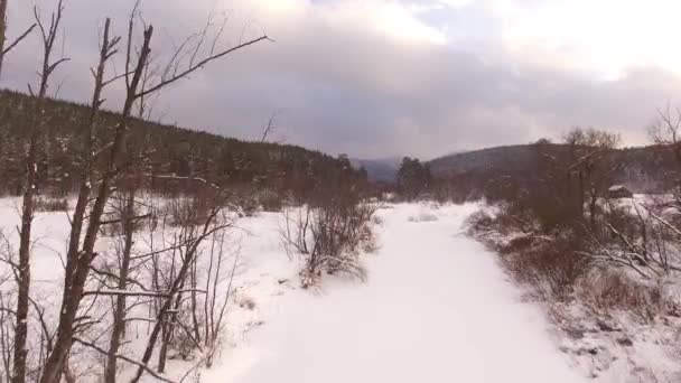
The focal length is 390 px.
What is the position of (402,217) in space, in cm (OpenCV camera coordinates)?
(458, 194, 2866)

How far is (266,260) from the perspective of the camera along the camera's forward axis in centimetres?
1254

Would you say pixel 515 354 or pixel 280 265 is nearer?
pixel 515 354

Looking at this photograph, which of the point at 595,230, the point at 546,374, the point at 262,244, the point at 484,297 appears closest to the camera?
the point at 546,374

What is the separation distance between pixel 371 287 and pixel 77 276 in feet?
31.4

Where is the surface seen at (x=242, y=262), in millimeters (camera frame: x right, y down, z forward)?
(-3115, 2261, 12375)

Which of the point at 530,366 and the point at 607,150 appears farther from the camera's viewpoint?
the point at 607,150

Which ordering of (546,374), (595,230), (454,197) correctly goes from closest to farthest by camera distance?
(546,374)
(595,230)
(454,197)

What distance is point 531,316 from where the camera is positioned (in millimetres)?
8586

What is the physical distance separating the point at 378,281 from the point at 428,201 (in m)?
40.5

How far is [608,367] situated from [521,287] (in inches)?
171

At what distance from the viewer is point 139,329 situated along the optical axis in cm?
761

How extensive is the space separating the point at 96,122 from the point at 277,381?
504 centimetres

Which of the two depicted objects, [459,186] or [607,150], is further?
[459,186]

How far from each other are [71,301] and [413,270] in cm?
1184

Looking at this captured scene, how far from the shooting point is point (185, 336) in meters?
6.71

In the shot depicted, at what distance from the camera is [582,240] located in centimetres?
1073

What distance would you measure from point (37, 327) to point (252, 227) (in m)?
11.0

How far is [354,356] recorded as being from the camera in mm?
6996

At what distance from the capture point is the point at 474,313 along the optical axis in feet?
29.6

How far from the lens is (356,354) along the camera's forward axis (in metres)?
7.06

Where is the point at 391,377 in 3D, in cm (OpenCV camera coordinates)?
(82, 299, 624)

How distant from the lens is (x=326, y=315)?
8977mm
